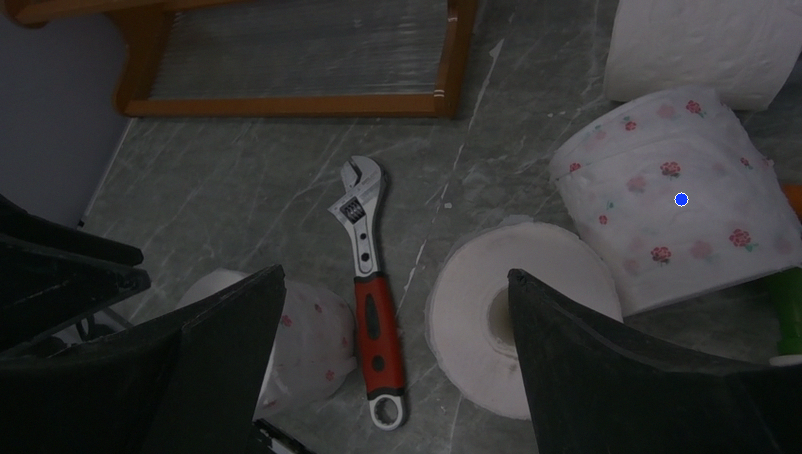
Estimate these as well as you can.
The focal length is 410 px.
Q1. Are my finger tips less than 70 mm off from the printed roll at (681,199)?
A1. no

